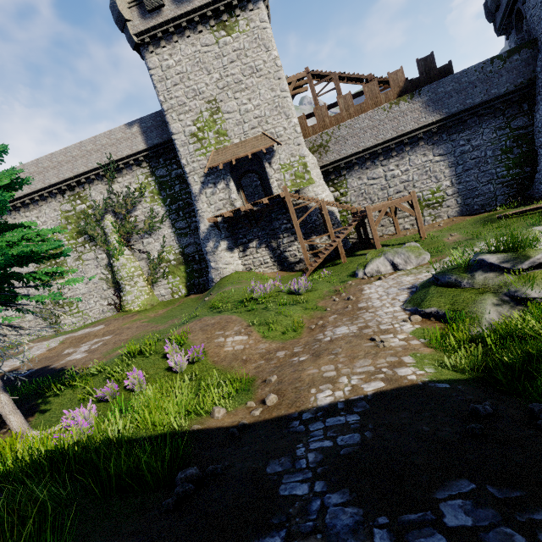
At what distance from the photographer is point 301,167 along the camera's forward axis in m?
21.4

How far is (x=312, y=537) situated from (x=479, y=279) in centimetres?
843

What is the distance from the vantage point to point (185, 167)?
21922mm

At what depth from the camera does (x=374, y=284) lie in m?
13.1

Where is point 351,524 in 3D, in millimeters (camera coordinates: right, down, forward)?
(685, 2148, 2295)

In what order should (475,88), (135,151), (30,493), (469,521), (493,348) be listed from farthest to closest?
(135,151) → (475,88) → (493,348) → (30,493) → (469,521)

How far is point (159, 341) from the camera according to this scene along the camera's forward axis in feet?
36.5

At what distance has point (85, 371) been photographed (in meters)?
10.6

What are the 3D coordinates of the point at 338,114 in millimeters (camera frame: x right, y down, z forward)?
(5609, -13018, 22578)

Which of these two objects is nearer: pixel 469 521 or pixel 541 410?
pixel 469 521

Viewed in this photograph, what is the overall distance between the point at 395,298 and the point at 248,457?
8619 mm

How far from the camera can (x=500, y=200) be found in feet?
67.4

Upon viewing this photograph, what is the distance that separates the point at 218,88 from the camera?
2081cm

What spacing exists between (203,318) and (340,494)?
37.3 feet

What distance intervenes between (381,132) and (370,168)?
8.79 feet

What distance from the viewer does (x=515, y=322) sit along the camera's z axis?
18.8ft

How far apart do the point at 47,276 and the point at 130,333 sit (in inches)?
462

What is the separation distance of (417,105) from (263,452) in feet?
81.5

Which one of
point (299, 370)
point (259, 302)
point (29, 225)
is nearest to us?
point (299, 370)

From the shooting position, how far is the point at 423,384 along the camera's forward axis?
16.3 ft

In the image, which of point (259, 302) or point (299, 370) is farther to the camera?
point (259, 302)

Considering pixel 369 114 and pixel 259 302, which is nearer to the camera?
pixel 259 302

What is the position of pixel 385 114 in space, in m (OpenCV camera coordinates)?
(8.91, -12.13, 21.03)
